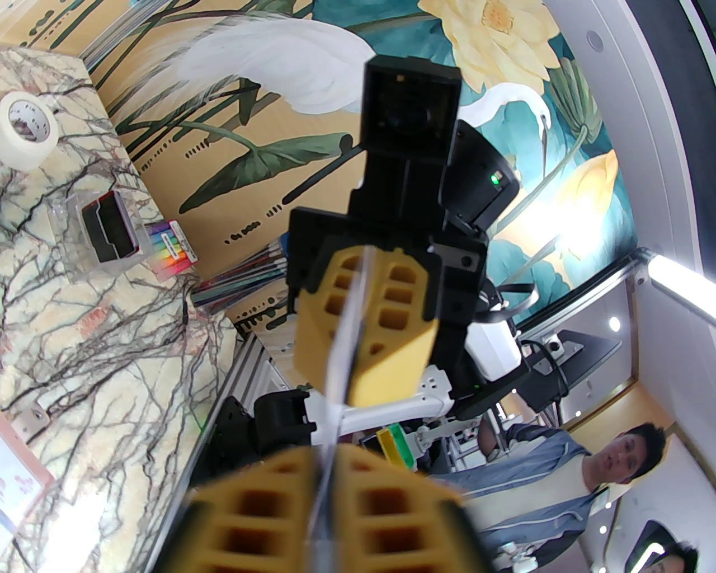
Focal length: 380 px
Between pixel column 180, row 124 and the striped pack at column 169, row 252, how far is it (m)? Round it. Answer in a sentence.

Measured point to point, the striped pack at column 169, row 252 and pixel column 180, row 124 are 0.26 m apart.

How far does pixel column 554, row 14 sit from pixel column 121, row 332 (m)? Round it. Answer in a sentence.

A straight line from pixel column 121, row 332 to pixel column 554, row 14 would be 1.02 m long.

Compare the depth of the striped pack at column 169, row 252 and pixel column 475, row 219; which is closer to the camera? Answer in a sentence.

Between the striped pack at column 169, row 252 and pixel column 475, row 219, the lens is nearest to pixel column 475, row 219.

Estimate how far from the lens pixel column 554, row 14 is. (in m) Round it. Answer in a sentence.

The z-distance from the camera to pixel column 554, row 14 is 0.53 m.

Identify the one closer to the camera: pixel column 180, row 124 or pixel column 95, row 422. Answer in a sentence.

Depth-wise, of pixel column 180, row 124 and pixel column 95, row 422, the nearer is pixel column 95, row 422.

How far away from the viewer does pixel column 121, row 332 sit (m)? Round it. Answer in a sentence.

Measured from the camera, pixel column 121, row 332 is 0.42 m away.

